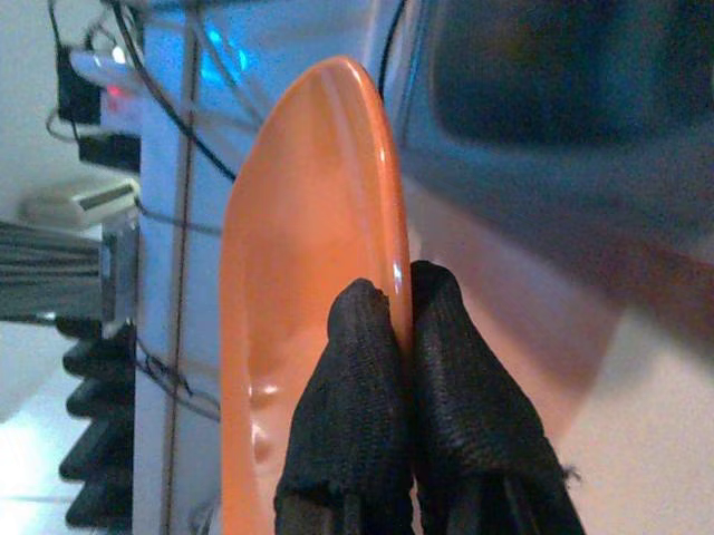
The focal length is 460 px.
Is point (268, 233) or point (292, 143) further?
point (268, 233)

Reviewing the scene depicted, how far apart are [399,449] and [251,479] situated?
21.0 centimetres

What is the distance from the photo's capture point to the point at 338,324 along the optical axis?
0.255 feet

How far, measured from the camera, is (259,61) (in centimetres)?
44.2

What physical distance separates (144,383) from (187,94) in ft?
1.039

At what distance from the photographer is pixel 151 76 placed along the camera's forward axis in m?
0.403

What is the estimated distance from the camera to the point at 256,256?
0.796 ft

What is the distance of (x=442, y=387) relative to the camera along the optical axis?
6.3cm

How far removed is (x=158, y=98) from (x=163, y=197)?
9.7 cm

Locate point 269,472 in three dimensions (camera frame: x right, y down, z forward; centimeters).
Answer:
(-4.6, 10.5, 22.7)

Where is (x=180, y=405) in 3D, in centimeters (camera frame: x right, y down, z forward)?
(-21.6, 16.8, 53.8)

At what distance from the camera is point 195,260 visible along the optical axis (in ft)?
1.595

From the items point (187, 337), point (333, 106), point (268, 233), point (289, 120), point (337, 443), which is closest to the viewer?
point (337, 443)

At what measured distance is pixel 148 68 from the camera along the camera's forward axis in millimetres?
402

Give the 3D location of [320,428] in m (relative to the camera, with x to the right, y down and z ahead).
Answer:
(-0.005, 0.022, 0.061)

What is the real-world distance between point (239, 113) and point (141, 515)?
0.526m

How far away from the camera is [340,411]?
6.2 cm

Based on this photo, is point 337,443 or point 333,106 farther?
point 333,106

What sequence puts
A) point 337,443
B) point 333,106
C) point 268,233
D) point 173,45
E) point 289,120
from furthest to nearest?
point 173,45 → point 268,233 → point 289,120 → point 333,106 → point 337,443

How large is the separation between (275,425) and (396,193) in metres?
0.178

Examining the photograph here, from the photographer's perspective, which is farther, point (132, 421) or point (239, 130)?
point (132, 421)

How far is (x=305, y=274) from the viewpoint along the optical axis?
0.199 metres

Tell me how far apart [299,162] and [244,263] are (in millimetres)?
96
